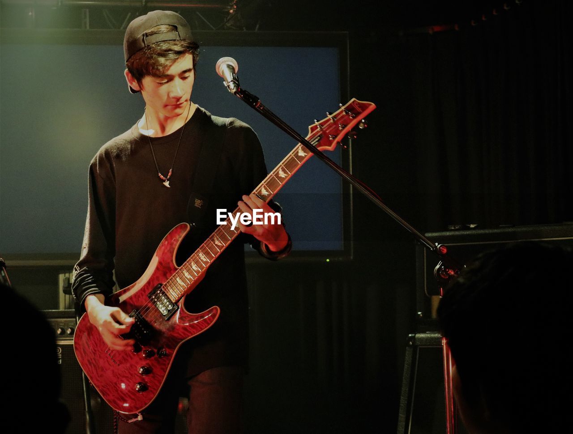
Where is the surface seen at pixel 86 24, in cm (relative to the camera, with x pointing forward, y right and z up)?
(325, -114, 110)

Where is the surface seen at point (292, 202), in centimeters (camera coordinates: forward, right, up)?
(318, 4, 8)

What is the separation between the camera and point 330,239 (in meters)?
3.22

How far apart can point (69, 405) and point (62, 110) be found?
155 centimetres

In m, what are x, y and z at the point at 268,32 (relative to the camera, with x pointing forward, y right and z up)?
(3.17, -0.10, 1.02)

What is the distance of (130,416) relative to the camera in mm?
2404

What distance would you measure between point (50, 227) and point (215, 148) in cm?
107

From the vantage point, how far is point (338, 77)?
3.20m

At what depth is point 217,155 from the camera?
2752mm

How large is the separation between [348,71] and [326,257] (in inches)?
41.2

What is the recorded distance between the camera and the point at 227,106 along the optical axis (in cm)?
304

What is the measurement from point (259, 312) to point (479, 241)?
1.32m

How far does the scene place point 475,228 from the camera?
110 inches

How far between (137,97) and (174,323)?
129cm

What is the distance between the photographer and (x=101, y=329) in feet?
8.13

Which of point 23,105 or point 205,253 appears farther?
point 23,105

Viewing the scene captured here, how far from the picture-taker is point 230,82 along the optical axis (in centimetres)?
202

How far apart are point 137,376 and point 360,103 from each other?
1.51 m

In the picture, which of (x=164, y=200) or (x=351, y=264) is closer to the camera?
(x=164, y=200)

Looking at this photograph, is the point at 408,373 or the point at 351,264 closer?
the point at 408,373

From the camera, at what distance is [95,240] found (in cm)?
270
